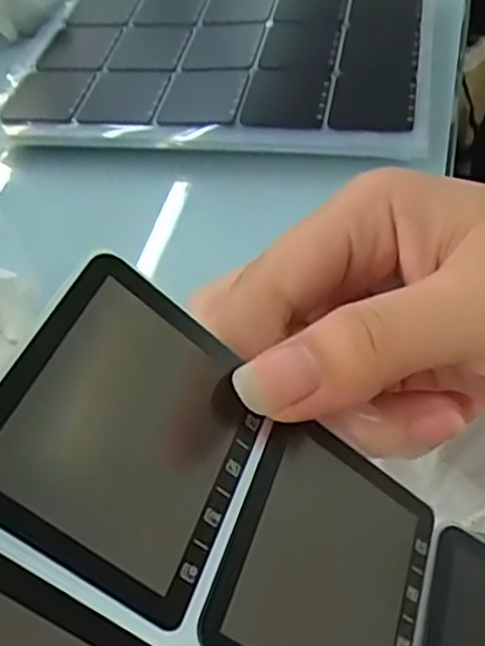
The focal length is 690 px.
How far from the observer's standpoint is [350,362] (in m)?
0.148

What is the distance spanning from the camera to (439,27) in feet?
1.570

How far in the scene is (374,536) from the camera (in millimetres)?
159

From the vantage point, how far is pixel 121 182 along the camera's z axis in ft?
1.451

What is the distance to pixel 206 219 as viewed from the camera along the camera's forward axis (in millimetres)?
446

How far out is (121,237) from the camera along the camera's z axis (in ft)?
1.513

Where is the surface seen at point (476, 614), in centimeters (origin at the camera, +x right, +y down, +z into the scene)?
(5.6, 6.9, 16.4)

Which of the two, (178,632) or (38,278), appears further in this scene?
(38,278)

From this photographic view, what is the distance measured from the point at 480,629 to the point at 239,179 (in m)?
0.311

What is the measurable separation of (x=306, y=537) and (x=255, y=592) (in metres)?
0.018

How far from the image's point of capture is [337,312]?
15.3 cm

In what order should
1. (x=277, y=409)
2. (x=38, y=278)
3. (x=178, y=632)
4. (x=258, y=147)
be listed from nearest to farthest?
(x=178, y=632) → (x=277, y=409) → (x=258, y=147) → (x=38, y=278)

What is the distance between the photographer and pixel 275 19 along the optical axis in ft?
1.597

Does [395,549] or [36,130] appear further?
[36,130]

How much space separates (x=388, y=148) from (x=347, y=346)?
0.256 m

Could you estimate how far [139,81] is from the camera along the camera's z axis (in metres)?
0.457

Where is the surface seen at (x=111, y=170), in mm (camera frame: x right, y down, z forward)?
(-83, -96, 439)

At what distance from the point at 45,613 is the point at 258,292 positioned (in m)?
0.080

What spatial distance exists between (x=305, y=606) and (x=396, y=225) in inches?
3.52

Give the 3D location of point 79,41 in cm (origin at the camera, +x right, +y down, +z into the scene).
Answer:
(-12.0, -20.7, 50.9)

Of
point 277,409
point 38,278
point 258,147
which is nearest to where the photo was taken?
point 277,409

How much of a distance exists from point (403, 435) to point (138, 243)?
326 mm

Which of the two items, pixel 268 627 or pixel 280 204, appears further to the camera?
pixel 280 204
